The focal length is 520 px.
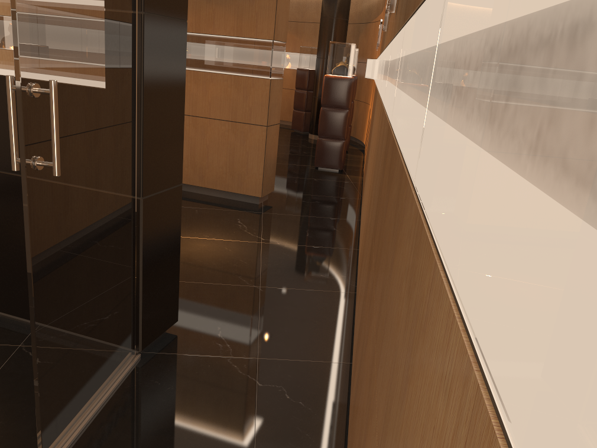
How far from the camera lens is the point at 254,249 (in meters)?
4.76

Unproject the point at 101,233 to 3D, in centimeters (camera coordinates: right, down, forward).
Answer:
(-87, 4, 233)

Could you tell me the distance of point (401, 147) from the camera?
153 centimetres

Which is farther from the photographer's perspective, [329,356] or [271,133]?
[271,133]

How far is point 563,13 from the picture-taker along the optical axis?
342 millimetres

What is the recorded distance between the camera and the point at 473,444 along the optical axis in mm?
401

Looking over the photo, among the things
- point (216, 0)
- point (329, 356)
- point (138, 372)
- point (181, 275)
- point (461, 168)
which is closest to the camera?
point (461, 168)

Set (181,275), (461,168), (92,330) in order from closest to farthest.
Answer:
(461,168) < (92,330) < (181,275)

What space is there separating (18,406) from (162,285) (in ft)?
3.00

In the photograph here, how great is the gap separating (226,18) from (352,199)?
271 cm

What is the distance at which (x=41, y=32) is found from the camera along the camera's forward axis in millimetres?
1716

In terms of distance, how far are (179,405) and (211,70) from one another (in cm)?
427

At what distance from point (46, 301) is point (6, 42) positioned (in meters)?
1.50

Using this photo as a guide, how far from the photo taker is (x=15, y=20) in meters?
1.60

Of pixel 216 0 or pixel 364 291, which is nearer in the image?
pixel 364 291

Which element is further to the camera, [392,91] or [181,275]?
[181,275]

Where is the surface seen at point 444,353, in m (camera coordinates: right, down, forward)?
(0.15, 0.14, 0.55)

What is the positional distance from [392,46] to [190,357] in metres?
2.19

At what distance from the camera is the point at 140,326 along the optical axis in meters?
2.87

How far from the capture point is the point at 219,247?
4.72 m

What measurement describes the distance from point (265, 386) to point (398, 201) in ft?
5.84

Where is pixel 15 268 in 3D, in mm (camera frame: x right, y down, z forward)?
(-1636, 255, 3035)

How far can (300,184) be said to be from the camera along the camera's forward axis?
7428 mm
